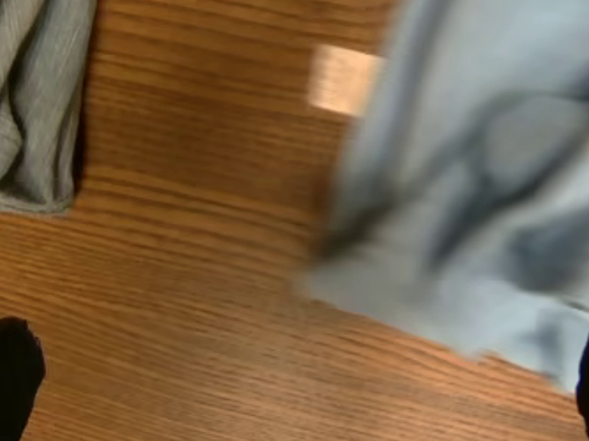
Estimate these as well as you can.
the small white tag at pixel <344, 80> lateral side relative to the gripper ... Right
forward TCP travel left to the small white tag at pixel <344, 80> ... 15.8 cm
